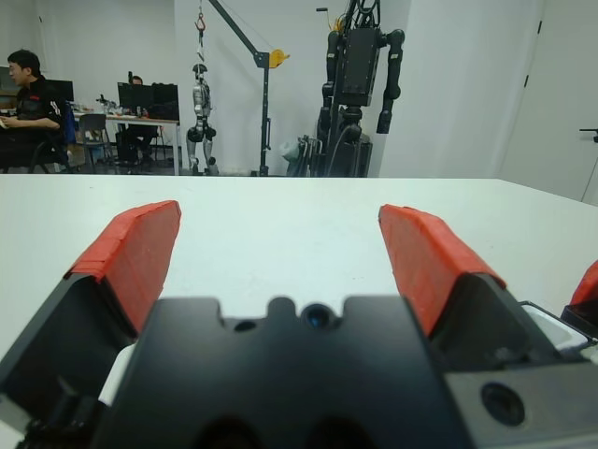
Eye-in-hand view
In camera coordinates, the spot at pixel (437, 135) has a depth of 252 cm.
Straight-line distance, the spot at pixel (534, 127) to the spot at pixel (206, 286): 323 cm.
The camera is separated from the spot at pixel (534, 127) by 237 cm.
